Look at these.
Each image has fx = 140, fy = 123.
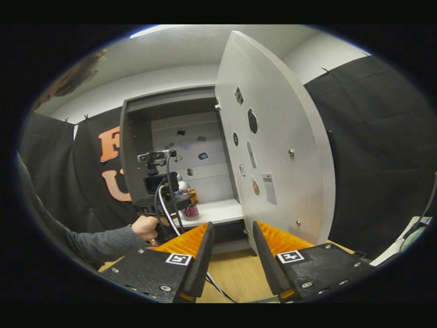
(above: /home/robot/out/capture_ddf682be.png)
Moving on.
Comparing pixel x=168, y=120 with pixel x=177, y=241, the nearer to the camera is pixel x=177, y=241.
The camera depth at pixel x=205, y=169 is 86.6 centimeters.
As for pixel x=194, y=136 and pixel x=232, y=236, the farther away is pixel x=194, y=136.
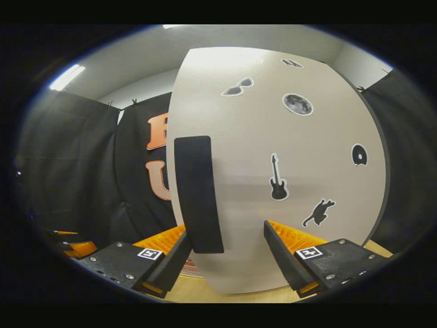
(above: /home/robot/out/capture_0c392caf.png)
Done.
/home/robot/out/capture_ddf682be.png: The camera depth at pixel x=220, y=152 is 87.9 centimeters.
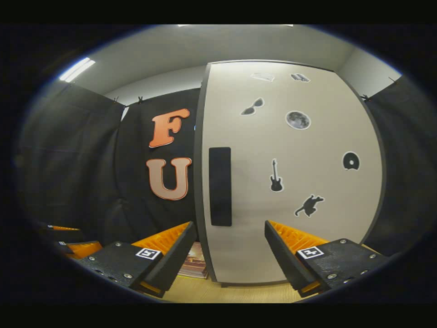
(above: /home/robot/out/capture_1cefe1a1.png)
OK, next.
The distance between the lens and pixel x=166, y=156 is 89.3 centimeters.
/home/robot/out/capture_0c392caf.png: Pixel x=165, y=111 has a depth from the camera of 87.4 centimeters.
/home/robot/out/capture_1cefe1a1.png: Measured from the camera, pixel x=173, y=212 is 89.7 centimeters away.
